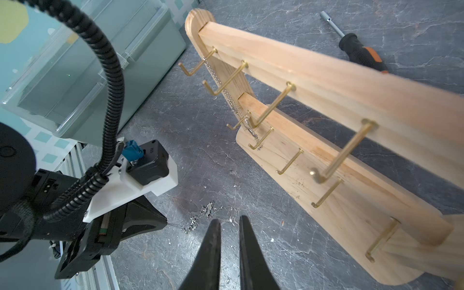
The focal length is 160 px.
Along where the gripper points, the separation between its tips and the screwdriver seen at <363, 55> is 20.0 centimeters.
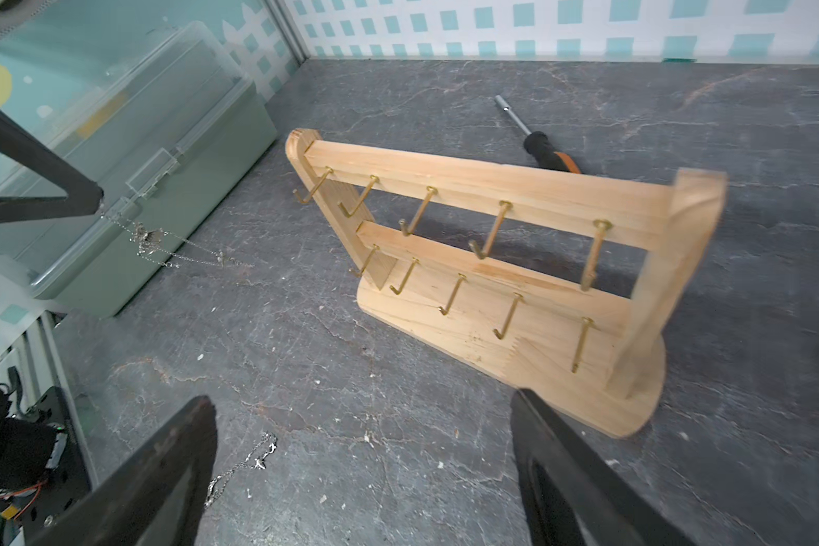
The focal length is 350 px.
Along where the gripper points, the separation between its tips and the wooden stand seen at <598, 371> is 12.5 centimeters.
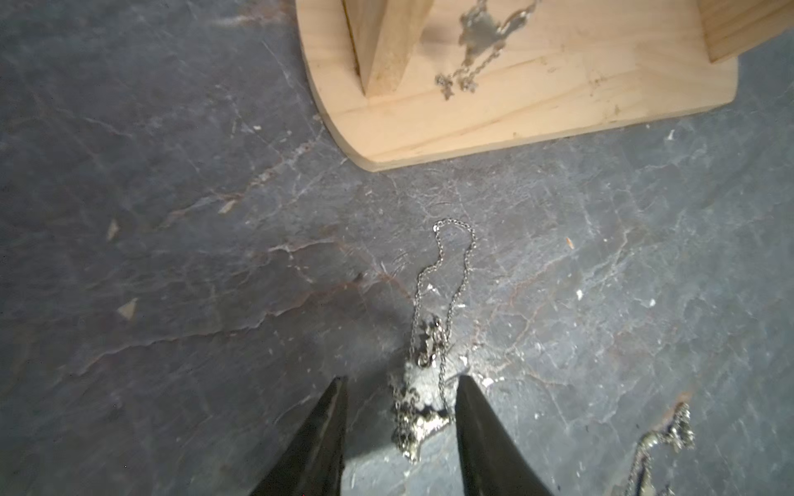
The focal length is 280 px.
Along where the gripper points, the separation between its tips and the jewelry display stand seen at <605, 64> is 9.8 centimeters.
